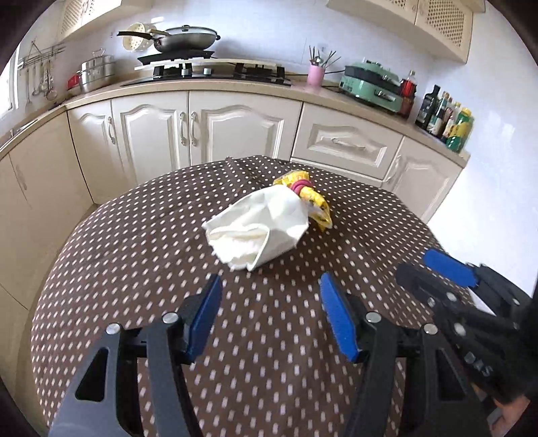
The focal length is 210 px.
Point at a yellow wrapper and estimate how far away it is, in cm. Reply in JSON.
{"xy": [312, 198], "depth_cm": 22.1}
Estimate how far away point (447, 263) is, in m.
0.128
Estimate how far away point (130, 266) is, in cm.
16.6
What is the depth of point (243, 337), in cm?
14.1
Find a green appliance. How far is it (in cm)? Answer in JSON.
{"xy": [373, 84], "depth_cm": 59.7}
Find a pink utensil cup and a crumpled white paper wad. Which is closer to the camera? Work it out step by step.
Pink utensil cup: at (315, 75), depth ≈ 81.8 cm
Crumpled white paper wad: at (259, 229), depth ≈ 16.0 cm
Compare the depths: 16.0 < 81.8
Closer: crumpled white paper wad
